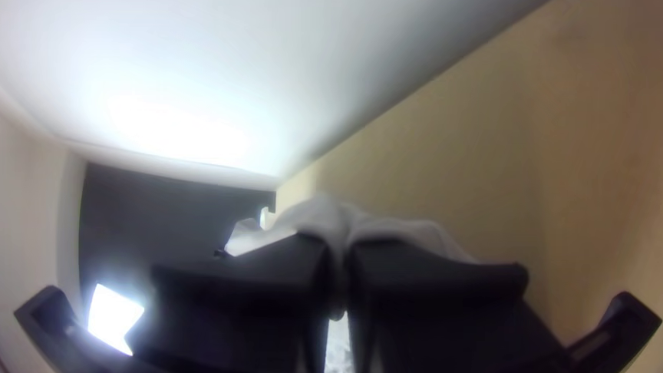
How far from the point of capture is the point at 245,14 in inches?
11.75

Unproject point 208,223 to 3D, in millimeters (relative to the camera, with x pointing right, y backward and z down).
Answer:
(-848, -1674, 273)

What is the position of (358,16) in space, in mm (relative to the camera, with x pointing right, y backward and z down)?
(35, -301, -228)

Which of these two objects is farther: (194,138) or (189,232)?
(189,232)

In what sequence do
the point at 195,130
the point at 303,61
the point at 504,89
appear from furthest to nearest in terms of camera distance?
1. the point at 195,130
2. the point at 303,61
3. the point at 504,89

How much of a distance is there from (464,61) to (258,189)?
5.727 ft

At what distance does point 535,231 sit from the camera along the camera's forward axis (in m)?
0.152

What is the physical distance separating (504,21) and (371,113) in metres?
0.371

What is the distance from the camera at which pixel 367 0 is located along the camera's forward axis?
0.271 m

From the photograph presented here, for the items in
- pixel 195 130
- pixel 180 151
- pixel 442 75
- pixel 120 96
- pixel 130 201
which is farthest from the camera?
pixel 130 201

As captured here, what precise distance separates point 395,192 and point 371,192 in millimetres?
52

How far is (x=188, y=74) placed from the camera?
0.443m

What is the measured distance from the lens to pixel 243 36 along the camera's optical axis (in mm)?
344

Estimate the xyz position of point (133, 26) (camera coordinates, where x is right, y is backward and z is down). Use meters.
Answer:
(-0.338, -0.283, -0.252)

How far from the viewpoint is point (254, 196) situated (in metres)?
1.822

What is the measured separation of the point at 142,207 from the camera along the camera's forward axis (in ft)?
4.907

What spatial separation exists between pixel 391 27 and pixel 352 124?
13.70 inches

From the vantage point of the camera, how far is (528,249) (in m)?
0.155

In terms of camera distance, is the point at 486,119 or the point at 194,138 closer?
the point at 486,119

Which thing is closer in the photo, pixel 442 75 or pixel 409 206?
pixel 442 75

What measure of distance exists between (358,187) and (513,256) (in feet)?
0.842

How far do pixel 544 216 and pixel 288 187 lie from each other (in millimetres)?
667

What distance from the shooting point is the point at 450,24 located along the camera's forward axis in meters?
0.290
